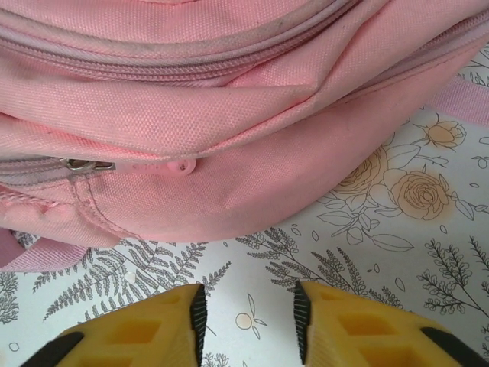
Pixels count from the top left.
Q1. Is it true that the part of the backpack at [162, 120] is anywhere but the right half of the image?
Options: no | yes
A1. yes

Q2. If you stood beside the camera facing the same way as the lens, which side is the strap at [462, 99] on, right or left?
Options: left | right
A2. right

